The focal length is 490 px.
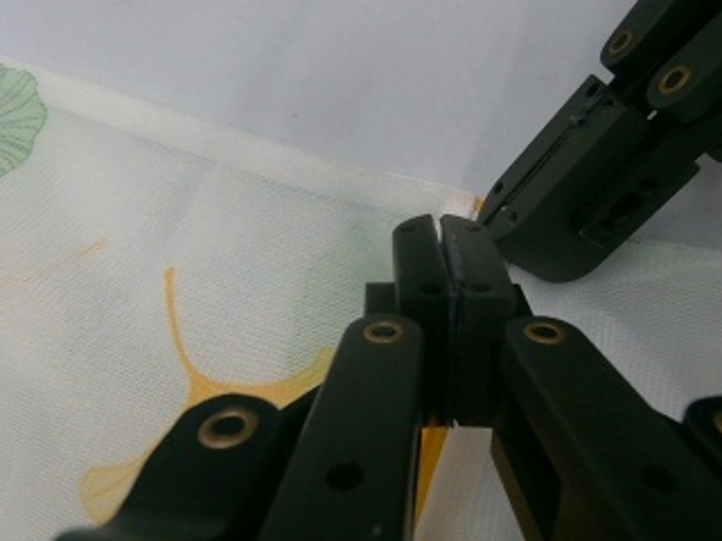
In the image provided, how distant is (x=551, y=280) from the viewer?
10.4 centimetres

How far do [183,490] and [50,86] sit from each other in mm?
150

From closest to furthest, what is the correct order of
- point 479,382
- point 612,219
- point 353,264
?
1. point 479,382
2. point 612,219
3. point 353,264

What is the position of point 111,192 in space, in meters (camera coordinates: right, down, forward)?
(-0.065, -0.020, 0.133)

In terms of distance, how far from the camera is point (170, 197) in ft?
0.427

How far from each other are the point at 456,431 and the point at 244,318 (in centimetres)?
5.3

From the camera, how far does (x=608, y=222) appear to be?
9.0cm

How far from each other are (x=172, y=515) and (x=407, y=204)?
0.089 meters

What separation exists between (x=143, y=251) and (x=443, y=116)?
84 millimetres

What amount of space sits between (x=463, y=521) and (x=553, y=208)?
63 mm

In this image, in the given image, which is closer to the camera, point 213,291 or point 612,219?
point 612,219

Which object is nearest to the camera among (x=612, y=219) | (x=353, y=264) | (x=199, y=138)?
(x=612, y=219)

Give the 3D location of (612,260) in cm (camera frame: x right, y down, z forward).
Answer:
(5.8, -0.2, 10.7)

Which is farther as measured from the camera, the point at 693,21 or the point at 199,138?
the point at 199,138

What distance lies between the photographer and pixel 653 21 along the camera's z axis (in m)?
0.085

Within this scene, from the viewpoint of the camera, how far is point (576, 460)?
1.68 inches

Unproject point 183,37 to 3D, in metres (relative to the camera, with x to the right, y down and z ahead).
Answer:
(-0.054, -0.072, 0.155)

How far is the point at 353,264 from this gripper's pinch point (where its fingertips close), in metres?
0.022

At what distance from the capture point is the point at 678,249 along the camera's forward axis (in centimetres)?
10.7

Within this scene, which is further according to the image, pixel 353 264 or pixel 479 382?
pixel 353 264

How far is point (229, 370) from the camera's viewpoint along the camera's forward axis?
10.9 centimetres

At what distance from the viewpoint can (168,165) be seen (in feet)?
0.441

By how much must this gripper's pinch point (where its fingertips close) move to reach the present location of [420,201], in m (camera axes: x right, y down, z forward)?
(-0.005, -0.019, 0.008)

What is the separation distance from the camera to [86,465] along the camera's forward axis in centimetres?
10.5

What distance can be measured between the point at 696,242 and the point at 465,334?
7.8cm

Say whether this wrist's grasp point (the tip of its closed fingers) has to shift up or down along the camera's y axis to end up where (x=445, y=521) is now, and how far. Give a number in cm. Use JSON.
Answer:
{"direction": "down", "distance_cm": 4.6}

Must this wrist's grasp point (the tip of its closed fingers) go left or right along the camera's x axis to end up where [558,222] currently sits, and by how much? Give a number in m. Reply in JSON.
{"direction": "right", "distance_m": 0.019}
